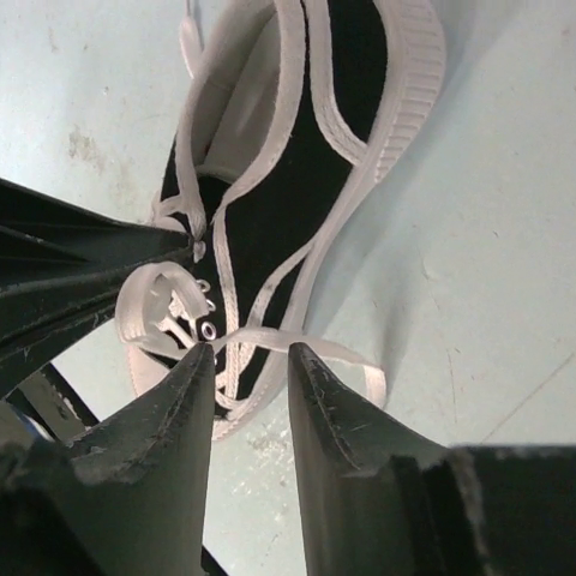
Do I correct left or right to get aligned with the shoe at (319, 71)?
Should be right.
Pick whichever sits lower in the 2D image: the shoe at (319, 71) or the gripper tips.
In the 2D image, the gripper tips appear lower than the shoe at (319, 71).
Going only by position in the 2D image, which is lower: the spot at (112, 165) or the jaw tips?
In the 2D image, the jaw tips appear lower than the spot at (112, 165).
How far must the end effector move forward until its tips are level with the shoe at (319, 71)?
About 0.068 metres along the axis.
